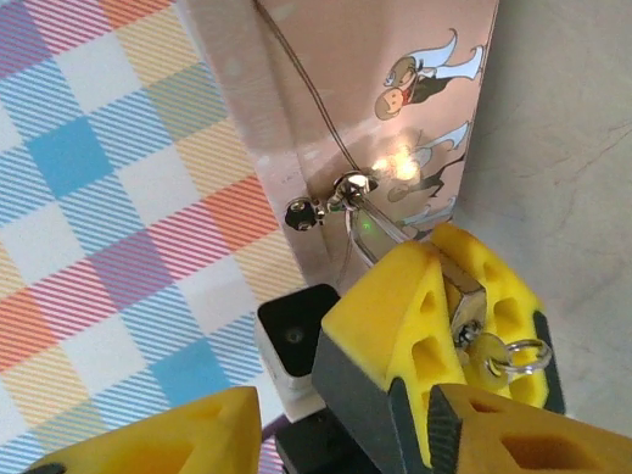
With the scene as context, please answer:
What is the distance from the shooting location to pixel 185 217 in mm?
687

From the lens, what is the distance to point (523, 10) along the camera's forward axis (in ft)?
0.488

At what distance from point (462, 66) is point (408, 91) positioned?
1.9 centimetres

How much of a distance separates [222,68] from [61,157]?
2.102 ft

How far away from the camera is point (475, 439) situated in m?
0.067

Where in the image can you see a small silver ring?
[515, 357]

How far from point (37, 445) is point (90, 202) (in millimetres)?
340

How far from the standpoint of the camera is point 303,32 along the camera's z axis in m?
0.121

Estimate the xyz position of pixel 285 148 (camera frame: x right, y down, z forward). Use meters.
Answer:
(-0.009, -0.028, 0.151)

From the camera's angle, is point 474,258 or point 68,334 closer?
point 474,258

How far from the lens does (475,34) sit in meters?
0.142

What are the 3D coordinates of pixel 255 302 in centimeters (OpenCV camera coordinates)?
(-8.8, 9.5, 70.0)

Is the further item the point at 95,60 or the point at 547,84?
the point at 95,60

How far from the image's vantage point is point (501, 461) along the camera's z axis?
62 millimetres

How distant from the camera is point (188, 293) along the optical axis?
68.9 centimetres

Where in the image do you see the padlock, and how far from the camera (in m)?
[466,290], 0.127 m

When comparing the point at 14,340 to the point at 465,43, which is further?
the point at 14,340

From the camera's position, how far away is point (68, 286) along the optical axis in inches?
26.40

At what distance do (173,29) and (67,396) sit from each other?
53.4 centimetres
